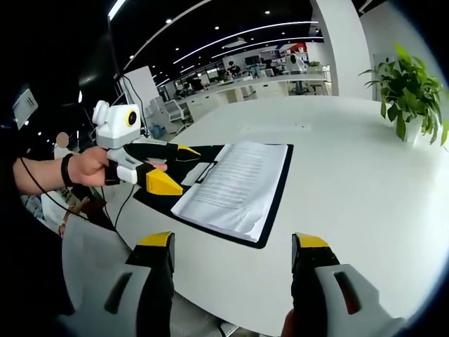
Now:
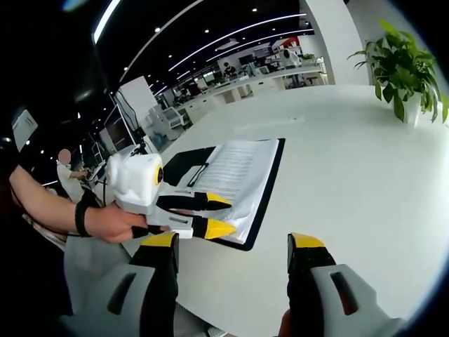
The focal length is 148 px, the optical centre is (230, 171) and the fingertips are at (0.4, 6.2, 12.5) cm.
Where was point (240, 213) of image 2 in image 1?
[253, 213]
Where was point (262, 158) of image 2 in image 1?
[272, 161]
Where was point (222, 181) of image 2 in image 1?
[232, 180]
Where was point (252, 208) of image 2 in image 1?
[264, 208]
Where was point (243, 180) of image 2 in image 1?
[254, 180]
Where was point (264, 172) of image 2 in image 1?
[275, 175]
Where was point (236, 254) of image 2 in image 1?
[249, 252]
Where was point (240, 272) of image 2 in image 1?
[253, 269]
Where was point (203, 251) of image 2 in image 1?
[214, 247]
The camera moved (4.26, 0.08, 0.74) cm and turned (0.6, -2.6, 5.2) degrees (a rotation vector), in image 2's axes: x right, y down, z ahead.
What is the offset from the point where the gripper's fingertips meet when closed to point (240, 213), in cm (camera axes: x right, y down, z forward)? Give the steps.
Same point in image 1: (253, 213)
Lens distortion: small
Corrected for the turn = (253, 213) rotated by (-0.6, 2.6, -5.2) degrees = (264, 212)
Disparity in x = 264 - 240 = 24 px
Pixels from centre = 264 - 230 = 34 px
Depth = (focal length × move right - pixels from centre × move ahead) / disparity = (148 × 4.26 - 34 × 0.74) / 24 = (630.48 - 25.16) / 24 = 605.32 / 24 = 25.2 cm
Right of the camera ≈ 1.8 cm
Down from the camera ≈ 7.4 cm
From the fingertips = (right, down, depth) - fingertips = (1.8, 7.4, 25.2) - (0.4, 6.2, 12.5) = (1.4, 1.2, 12.7) cm
Between the fingers? no
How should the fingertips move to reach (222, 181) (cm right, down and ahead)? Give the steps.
Same point in image 1: (232, 180)
Lens distortion: small
Corrected for the turn = (232, 180) rotated by (-0.6, 2.6, -5.2) degrees = (240, 181)
Disparity in x = 240 - 222 = 18 px
Pixels from centre = 240 - 230 = 10 px
Depth = (focal length × move right - pixels from centre × move ahead) / disparity = (148 × 4.26 - 10 × 0.74) / 18 = (630.48 - 7.4) / 18 = 623.08 / 18 = 34.6 cm
Right of the camera = (x - centre x) × depth / focal length = (222 - 230) × 34.6 / 148 = -1.9 cm
Down from the camera = (y - centre y) × depth / focal length = (181 - 171) × 34.6 / 148 = 2.3 cm
From the fingertips = (right, down, depth) - fingertips = (-1.9, 2.3, 34.6) - (0.4, 6.2, 12.5) = (-2.3, -3.9, 22.1) cm
Between the fingers? no
